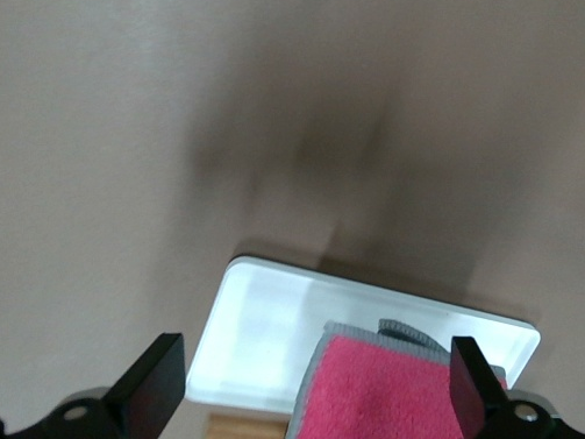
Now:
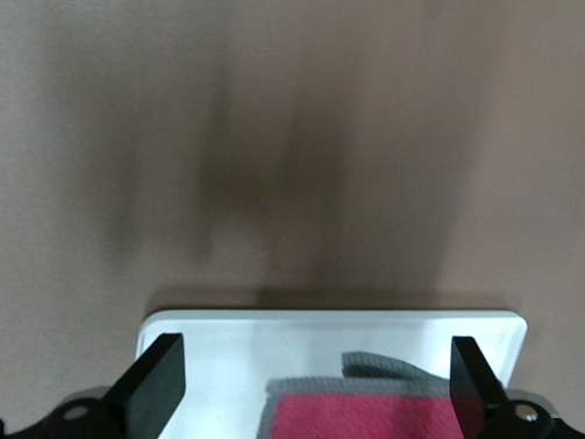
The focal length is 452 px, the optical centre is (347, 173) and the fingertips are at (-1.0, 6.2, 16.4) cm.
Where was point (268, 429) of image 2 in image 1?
[319, 356]
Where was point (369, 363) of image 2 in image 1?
[400, 330]
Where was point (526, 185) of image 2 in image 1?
[565, 218]
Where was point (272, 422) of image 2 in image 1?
[323, 352]
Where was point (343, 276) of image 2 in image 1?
[391, 261]
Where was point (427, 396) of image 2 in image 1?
[442, 364]
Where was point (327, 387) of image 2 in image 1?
[367, 338]
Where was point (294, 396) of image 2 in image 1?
[342, 338]
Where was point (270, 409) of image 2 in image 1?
[323, 342]
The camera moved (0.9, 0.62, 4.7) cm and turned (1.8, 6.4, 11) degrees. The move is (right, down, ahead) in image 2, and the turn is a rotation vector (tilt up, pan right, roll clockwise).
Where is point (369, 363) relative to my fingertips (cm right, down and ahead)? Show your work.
In image 1: (400, 330)
Lens distortion: small
With the camera's turn undone = (400, 330) rotated by (-1.8, -6.4, -11) degrees = (380, 336)
Shift in y = 336 − 363 = -27 px
Pixels from centre = 336 − 173 = 163 px
Depth = (focal length × move down − pixels from centre × move ahead) ÷ shift = (452 × 0.62 − 163 × 4.7) ÷ (-27) = (280.24 − 766.1) ÷ (-27) = -485.86 ÷ (-27) = 18.0 cm
Right of the camera = (x − centre x) × depth ÷ focal length = (369 − 347) × 18.0 ÷ 452 = 0.9 cm
Down from the camera = (y − centre y) × depth ÷ focal length = (363 − 173) × 18.0 ÷ 452 = 7.6 cm
Offset = (right, down, depth) − fingertips = (0.9, 7.6, 18.0) − (-1.0, 6.2, 16.4) = (1.9, 1.4, 1.6) cm
Between the fingers? maybe
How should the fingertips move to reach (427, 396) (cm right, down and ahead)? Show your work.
In image 1: (442, 364)
Lens distortion: small
With the camera's turn undone = (442, 364) rotated by (-1.8, -6.4, -11) degrees = (427, 360)
Shift in y = 360 − 396 = -36 px
Pixels from centre = 360 − 173 = 187 px
Depth = (focal length × move down − pixels from centre × move ahead) ÷ shift = (452 × 0.62 − 187 × 4.7) ÷ (-36) = (280.24 − 878.9) ÷ (-36) = -598.66 ÷ (-36) = 16.6 cm
Right of the camera = (x − centre x) × depth ÷ focal length = (427 − 347) × 16.6 ÷ 452 = 2.9 cm
Down from the camera = (y − centre y) × depth ÷ focal length = (396 − 173) × 16.6 ÷ 452 = 8.2 cm
Offset = (right, down, depth) − fingertips = (2.9, 8.2, 16.6) − (-1.0, 6.2, 16.4) = (3.9, 2.0, 0.2) cm
Between the fingers? no
